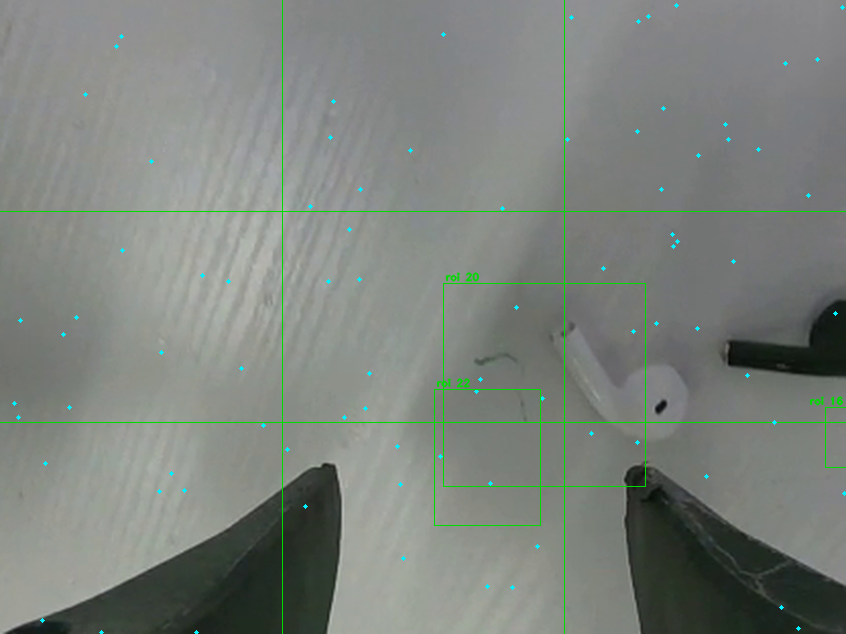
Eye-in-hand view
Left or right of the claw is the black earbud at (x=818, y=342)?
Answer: right
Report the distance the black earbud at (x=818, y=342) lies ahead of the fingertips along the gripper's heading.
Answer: 31 mm
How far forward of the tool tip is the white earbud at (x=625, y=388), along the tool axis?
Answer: 29 mm
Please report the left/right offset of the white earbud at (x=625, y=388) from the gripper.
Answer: right by 31 mm
